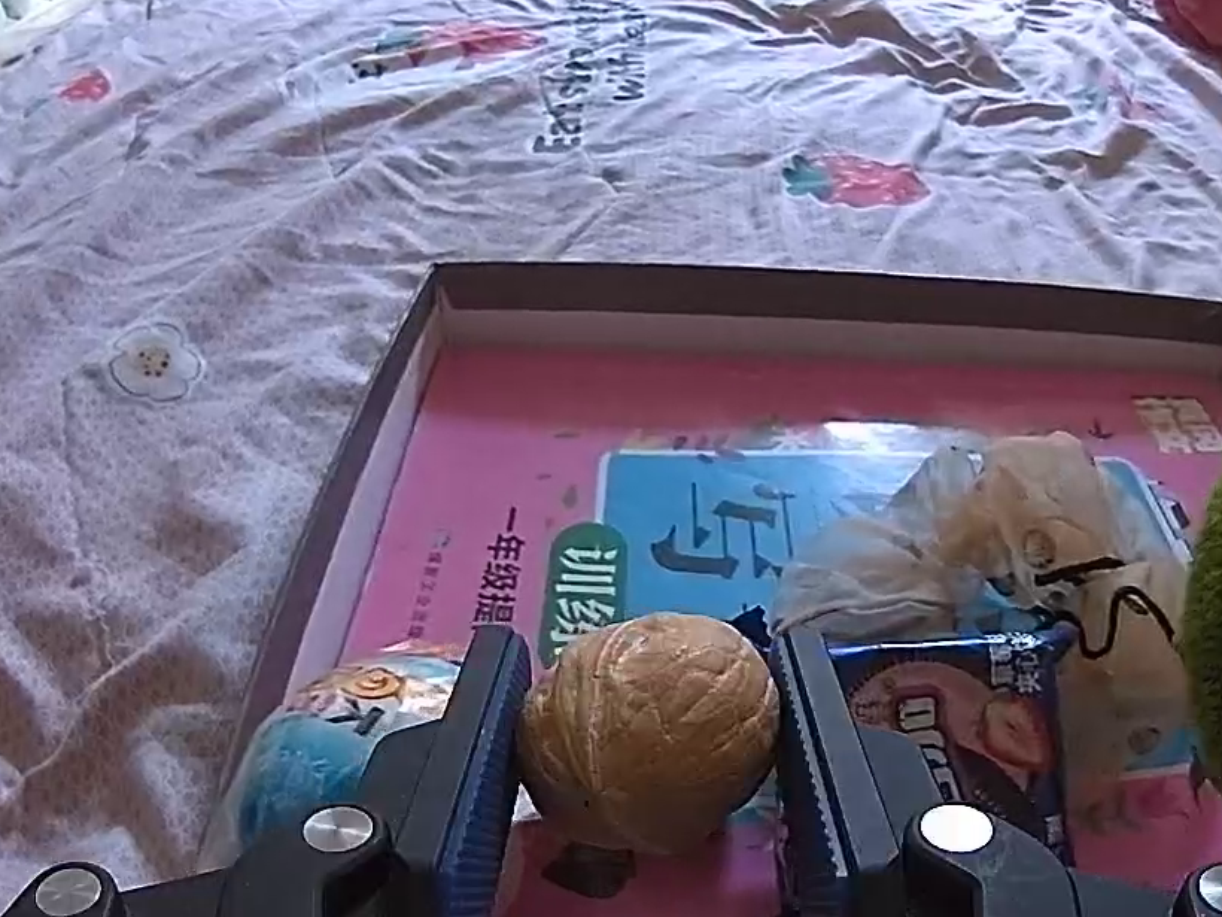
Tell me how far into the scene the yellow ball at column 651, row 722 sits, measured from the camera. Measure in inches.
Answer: 3.8in
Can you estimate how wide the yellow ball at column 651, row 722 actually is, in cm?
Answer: 2.9cm
